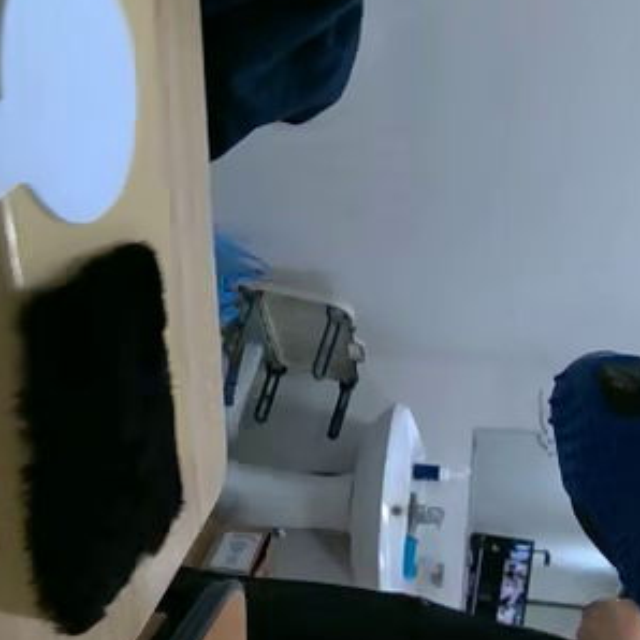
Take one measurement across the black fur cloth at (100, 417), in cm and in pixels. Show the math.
Physical span ≈ 9.6 cm
Endpoints: (95, 257), (107, 603)
Span in the image = sqrt((107 - 95)^2 + (603 - 257)^2) = 346 px
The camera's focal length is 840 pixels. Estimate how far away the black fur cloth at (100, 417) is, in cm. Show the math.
Distance = focal length * physical span / span in the image = 840 * 9.6 / 346 = 23.3 cm
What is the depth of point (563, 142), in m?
1.586
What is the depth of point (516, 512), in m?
2.640
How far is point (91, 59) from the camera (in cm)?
21.8
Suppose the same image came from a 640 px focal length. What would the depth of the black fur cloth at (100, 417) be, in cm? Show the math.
Distance = focal length * physical span / span in the image = 640 * 9.6 / 346 = 17.8 cm
